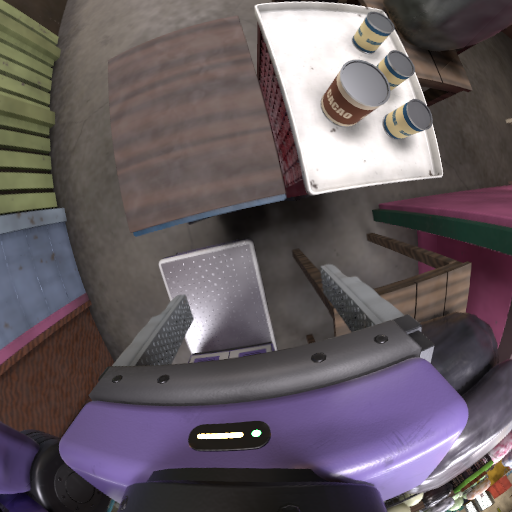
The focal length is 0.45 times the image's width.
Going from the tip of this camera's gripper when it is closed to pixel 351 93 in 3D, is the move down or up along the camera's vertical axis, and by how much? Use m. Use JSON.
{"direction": "up", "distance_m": 0.249}

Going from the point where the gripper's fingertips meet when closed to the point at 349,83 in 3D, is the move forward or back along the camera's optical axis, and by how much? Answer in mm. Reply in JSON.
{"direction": "forward", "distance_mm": 53}

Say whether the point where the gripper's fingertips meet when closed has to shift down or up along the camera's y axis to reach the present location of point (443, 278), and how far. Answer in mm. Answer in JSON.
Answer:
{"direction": "down", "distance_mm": 38}

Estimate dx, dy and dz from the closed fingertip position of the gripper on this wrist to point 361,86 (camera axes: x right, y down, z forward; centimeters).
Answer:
(14.8, -26.6, 5.3)

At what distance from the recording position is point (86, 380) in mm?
1140

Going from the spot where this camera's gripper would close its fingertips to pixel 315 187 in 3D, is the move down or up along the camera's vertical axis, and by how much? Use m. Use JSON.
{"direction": "up", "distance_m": 0.148}

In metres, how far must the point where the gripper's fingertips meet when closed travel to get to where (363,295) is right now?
0.092

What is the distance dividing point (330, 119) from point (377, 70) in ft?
0.414

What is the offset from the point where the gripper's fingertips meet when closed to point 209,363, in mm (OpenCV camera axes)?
(-14, 5, -113)

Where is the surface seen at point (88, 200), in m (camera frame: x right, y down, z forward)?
(-1.128, -0.374, 1.240)

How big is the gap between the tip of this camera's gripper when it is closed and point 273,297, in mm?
1229

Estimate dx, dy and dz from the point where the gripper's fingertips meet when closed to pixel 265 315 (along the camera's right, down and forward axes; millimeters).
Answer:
(52, 287, 1025)

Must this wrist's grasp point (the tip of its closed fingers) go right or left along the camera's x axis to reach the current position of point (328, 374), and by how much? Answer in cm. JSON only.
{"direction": "right", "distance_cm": 2.1}

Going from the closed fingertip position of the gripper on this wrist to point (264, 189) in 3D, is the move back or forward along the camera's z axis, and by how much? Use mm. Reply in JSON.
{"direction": "forward", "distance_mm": 184}

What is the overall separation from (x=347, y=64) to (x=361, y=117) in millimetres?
92

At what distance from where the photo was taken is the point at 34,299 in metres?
0.892

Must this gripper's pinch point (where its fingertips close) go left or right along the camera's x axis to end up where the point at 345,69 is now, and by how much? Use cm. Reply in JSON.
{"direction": "right", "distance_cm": 12.6}

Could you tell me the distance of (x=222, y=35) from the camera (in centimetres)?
29.4

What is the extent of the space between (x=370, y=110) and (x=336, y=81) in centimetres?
6.5

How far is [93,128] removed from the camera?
1125 millimetres
